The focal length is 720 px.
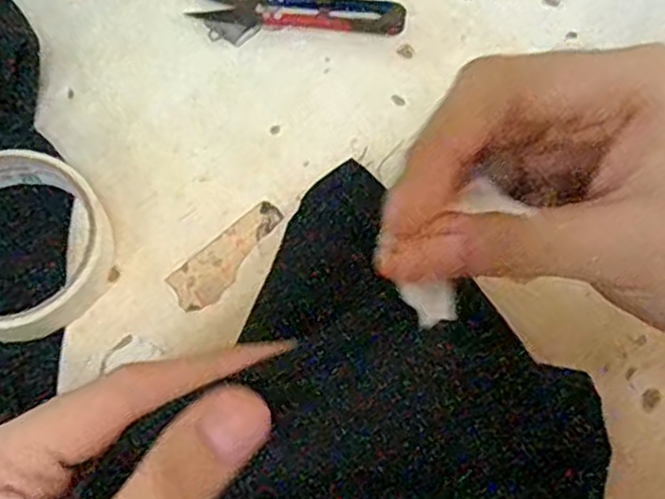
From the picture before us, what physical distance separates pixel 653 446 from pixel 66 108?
0.333 metres

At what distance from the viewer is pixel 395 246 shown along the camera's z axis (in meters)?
0.176

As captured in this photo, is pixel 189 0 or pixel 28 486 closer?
pixel 28 486

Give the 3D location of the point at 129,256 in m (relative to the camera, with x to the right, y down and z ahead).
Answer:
(-0.100, 0.003, 0.353)

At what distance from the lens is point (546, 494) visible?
0.290 m

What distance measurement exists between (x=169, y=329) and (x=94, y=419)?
0.571 ft

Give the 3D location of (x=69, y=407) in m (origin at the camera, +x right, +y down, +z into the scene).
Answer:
(-0.062, 0.037, 0.167)

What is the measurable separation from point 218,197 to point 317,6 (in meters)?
0.123

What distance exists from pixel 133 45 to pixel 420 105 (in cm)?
16.0

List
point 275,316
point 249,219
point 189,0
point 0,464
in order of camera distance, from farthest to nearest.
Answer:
point 189,0
point 249,219
point 275,316
point 0,464

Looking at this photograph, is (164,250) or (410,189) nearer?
(410,189)

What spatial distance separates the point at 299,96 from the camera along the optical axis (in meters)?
0.386

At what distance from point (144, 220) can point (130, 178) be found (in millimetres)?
25

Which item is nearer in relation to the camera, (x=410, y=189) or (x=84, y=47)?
(x=410, y=189)

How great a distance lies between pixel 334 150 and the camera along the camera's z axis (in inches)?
14.75

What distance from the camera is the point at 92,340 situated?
338 mm

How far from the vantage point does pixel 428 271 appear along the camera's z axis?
175 millimetres

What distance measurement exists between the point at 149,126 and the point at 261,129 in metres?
0.059

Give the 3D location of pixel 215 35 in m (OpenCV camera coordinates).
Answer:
(-0.065, -0.117, 0.400)

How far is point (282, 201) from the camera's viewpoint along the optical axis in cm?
36.6

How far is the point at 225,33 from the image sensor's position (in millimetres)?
399

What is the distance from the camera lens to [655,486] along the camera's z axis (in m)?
0.320

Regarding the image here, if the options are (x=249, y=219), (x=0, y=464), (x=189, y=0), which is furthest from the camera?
(x=189, y=0)
